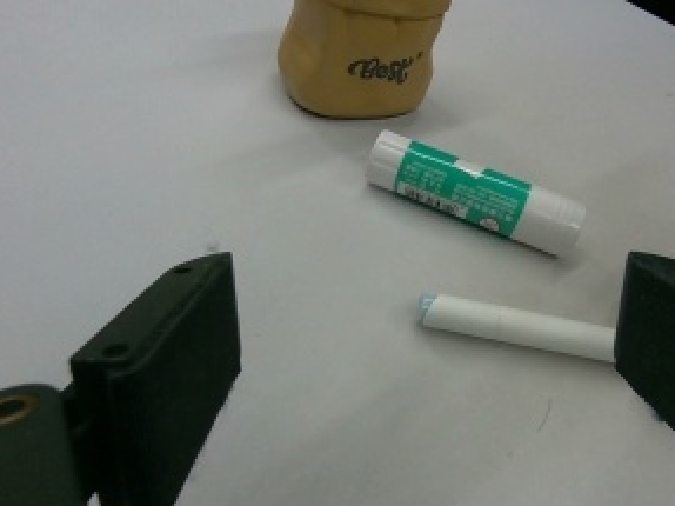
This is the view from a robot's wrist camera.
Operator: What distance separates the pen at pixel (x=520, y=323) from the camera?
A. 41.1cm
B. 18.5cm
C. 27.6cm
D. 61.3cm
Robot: B. 18.5cm
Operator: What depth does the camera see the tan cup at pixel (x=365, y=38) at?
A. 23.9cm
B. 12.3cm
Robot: A. 23.9cm
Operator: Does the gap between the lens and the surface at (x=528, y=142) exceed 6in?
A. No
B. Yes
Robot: B. Yes
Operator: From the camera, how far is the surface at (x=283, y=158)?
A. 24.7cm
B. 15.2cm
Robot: A. 24.7cm
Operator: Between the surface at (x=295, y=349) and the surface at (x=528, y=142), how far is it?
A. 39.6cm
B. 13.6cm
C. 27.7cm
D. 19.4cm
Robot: D. 19.4cm
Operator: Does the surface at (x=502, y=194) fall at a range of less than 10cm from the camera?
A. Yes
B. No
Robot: B. No
